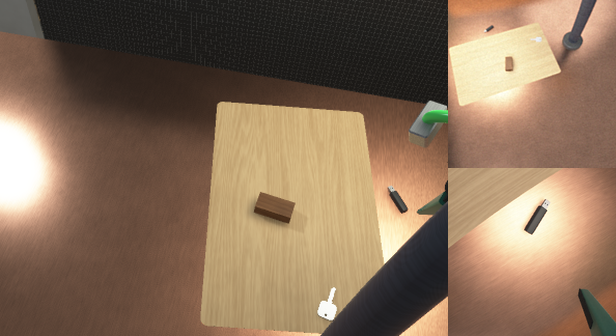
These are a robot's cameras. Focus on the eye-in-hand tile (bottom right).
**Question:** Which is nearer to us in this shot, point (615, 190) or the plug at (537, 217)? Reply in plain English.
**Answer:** The closer one is the plug at (537, 217).

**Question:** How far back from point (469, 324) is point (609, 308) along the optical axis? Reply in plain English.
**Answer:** Point (609, 308) sits 8.5 centimetres further back.

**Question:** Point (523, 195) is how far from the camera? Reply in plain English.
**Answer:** Roughly 28.3 centimetres.

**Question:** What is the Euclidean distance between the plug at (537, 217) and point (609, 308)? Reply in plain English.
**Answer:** The distance is about 22.2 centimetres.

